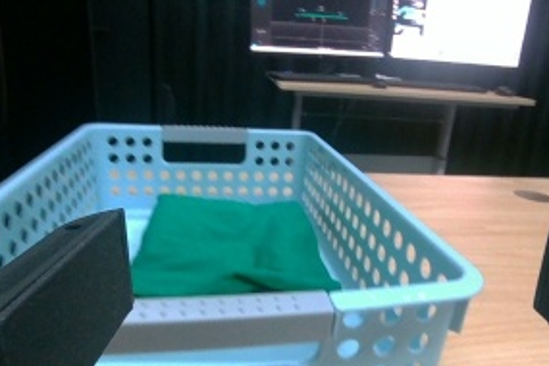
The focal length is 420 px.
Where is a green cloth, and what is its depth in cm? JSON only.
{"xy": [220, 245], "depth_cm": 30.8}
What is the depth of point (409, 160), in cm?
207.0
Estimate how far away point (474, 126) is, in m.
2.372
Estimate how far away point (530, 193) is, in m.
0.567
